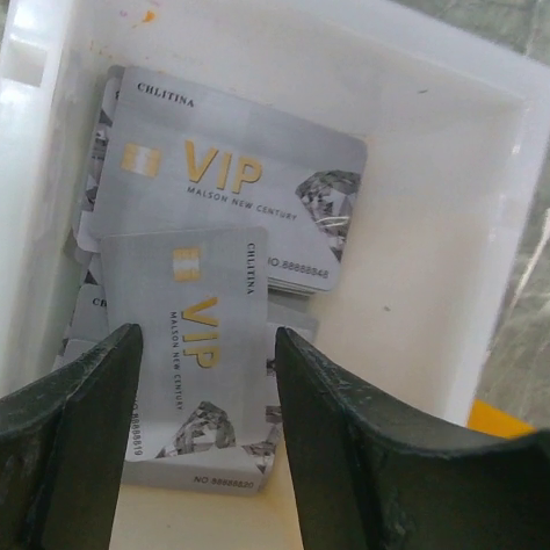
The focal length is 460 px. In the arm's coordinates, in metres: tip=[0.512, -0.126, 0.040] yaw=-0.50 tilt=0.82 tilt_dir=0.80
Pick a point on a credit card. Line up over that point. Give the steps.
Credit card: at (193, 287)
Where the gripper would land: (207, 332)
Offset right in the image: about -0.006 m
Offset up in the image: about 0.016 m
Image right, in the arm's axes = (cos(yaw), sin(yaw)) = (cos(-0.50), sin(-0.50)) = (0.878, -0.479)
Image up, in the arm's axes = (-sin(yaw), cos(yaw)) = (0.479, 0.878)
Move = offset right * image right + offset up * image up = -0.006 * (0.878, -0.479) + 0.016 * (0.479, 0.878) = (0.002, 0.017) m
Target = tip + move = (0.512, -0.126) + (0.002, 0.017) = (0.514, -0.109) m
Length of the move = sqrt(0.002^2 + 0.017^2) = 0.017 m
Lined up before the move (within 0.02 m)? 0.017 < 0.02, so yes
